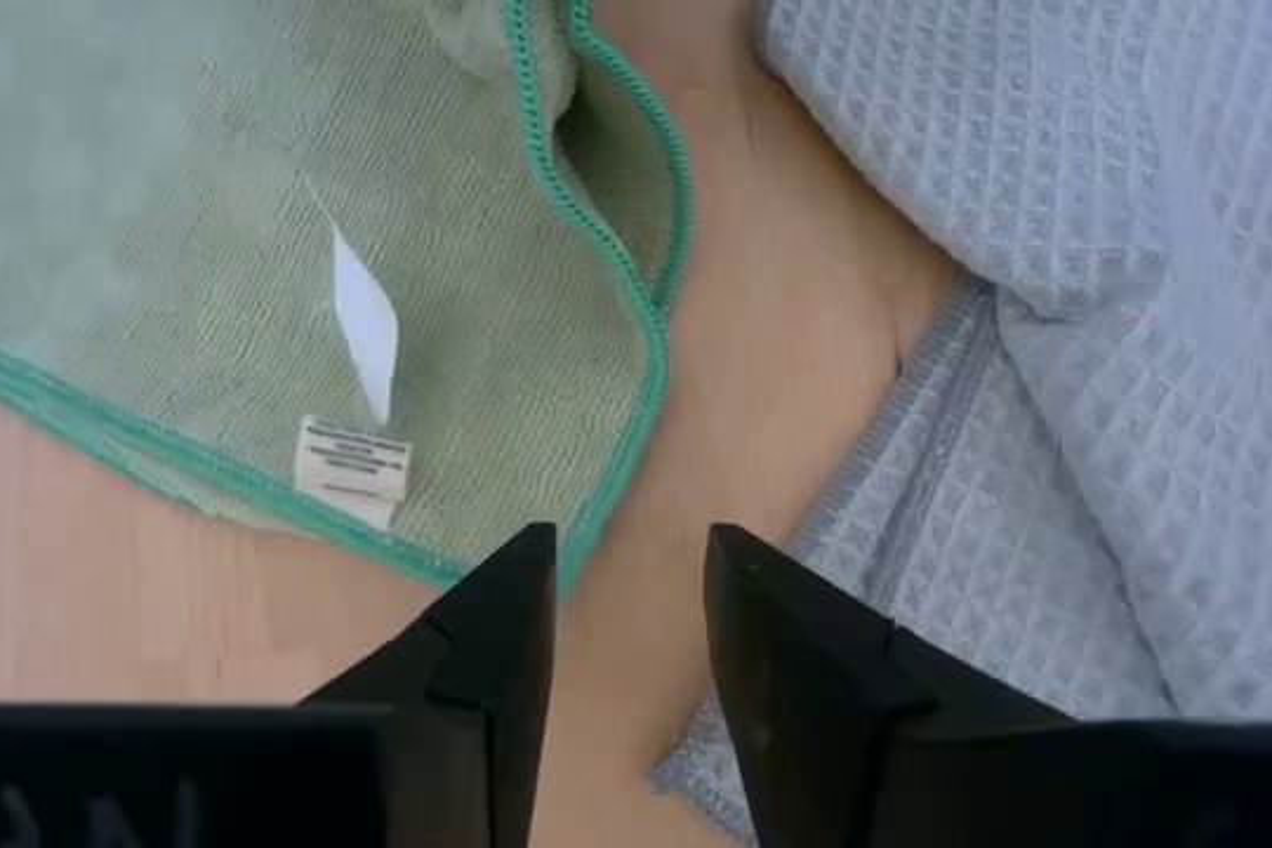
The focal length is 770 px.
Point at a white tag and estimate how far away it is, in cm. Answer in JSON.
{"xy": [363, 309], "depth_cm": 19.3}
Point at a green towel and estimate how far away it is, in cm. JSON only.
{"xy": [93, 161], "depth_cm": 20.8}
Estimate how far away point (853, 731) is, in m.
0.06
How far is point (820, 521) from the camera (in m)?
0.17
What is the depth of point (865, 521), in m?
0.17
